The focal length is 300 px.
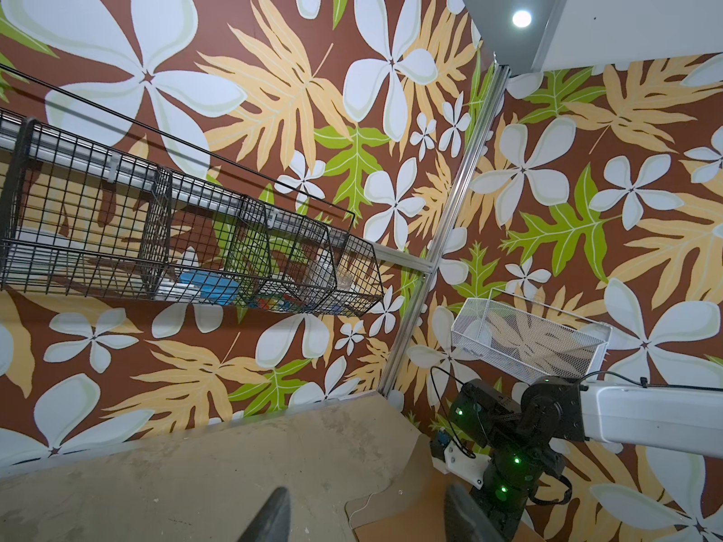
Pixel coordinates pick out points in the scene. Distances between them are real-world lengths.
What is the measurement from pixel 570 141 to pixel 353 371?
755 mm

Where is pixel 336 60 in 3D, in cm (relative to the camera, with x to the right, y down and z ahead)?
(-4.1, -33.1, 50.7)

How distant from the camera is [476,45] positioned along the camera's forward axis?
2.395 ft

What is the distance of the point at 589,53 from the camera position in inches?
27.08

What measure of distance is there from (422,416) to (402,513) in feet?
1.181

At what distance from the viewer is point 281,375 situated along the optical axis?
67.2 centimetres

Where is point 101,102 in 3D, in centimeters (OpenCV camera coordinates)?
(-29.2, -17.8, 35.2)

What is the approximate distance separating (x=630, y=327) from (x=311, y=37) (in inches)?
29.30

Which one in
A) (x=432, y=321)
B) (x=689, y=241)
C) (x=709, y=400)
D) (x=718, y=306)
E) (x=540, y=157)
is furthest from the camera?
(x=432, y=321)

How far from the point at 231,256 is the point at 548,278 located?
2.175 feet

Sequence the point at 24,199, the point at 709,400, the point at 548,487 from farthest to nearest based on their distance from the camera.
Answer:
the point at 548,487 → the point at 24,199 → the point at 709,400

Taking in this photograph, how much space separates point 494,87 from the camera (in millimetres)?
818

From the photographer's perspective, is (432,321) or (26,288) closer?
(26,288)

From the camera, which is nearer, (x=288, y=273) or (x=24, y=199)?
(x=24, y=199)

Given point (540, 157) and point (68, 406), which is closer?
point (68, 406)

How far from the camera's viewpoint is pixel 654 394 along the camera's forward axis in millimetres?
305

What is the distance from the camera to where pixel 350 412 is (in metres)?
0.733

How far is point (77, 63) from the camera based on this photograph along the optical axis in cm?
33.0

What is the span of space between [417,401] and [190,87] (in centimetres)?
84.6

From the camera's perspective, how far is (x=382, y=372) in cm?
93.3

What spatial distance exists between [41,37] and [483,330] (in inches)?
33.73

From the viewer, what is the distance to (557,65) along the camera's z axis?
737mm

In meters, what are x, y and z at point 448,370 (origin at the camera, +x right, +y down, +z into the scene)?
(0.240, 0.253, 0.823)
